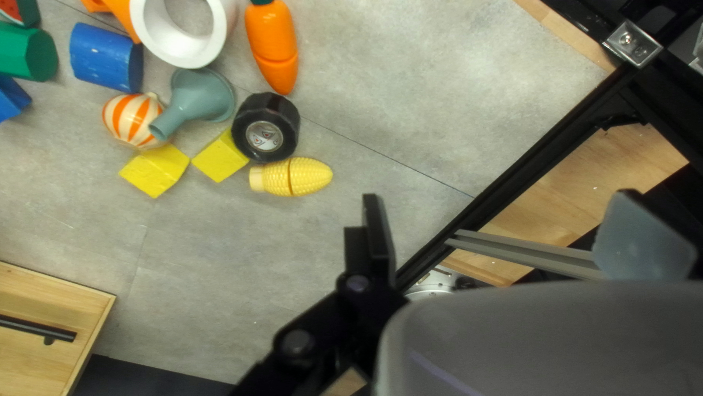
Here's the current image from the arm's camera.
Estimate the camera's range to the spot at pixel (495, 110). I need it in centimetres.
approx. 34.9 cm
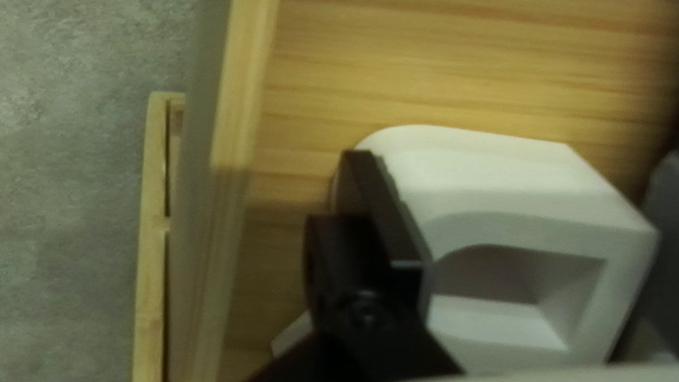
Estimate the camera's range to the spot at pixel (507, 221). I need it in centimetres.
approx. 16.4 cm
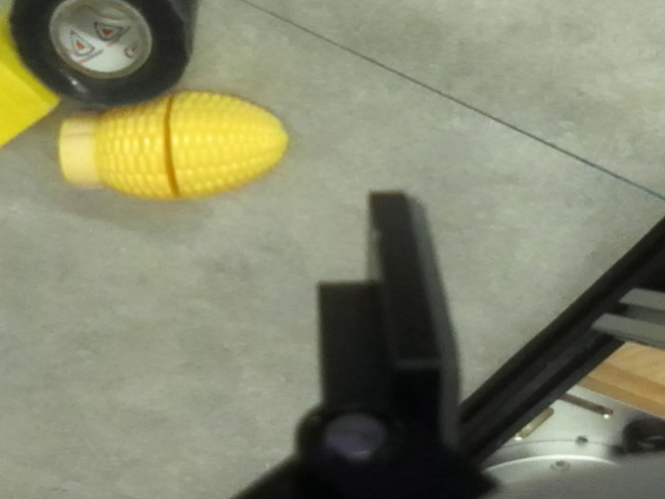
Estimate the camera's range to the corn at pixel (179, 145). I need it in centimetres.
approx. 36.6 cm
